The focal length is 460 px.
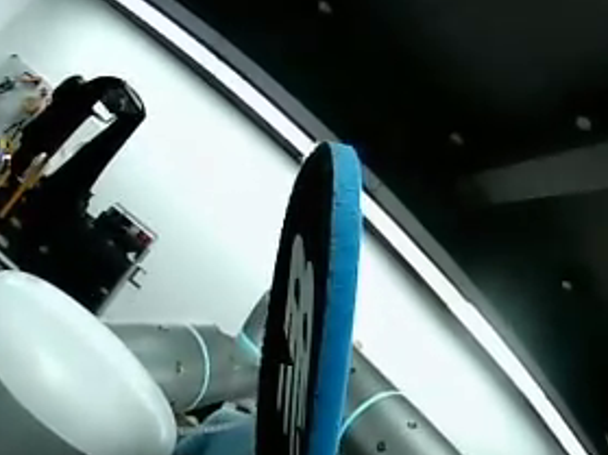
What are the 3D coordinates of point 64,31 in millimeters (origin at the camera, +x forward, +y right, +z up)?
(2988, -1789, 1621)

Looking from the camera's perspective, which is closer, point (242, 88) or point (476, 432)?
point (242, 88)

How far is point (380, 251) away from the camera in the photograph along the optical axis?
3.466 metres

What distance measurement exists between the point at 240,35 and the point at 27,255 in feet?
6.399

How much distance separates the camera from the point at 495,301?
3.318m

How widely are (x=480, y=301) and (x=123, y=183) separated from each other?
2690mm

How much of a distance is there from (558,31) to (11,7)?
12.210 ft

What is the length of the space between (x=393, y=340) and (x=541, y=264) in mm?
1398

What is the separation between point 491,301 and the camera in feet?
10.876

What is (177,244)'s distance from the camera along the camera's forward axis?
300.6cm

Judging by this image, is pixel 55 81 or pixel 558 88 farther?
pixel 55 81

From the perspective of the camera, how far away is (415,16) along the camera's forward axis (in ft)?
8.349

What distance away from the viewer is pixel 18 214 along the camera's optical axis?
221.5 cm

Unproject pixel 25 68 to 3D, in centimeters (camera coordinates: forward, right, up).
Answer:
(286.5, -203.3, 132.3)

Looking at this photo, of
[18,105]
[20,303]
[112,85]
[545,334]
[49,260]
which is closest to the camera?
[20,303]

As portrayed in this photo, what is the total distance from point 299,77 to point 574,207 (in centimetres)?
201.3

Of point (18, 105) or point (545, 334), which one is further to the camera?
point (545, 334)

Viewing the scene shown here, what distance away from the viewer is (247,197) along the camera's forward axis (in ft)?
10.548

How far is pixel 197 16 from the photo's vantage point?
9.456ft

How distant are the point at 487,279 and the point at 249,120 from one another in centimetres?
212.4

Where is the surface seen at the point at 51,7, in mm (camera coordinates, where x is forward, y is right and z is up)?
(2972, -1942, 1881)

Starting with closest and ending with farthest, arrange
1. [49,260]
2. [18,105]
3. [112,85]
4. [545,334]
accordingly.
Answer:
[112,85]
[49,260]
[18,105]
[545,334]

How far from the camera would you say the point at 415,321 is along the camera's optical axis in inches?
136.73
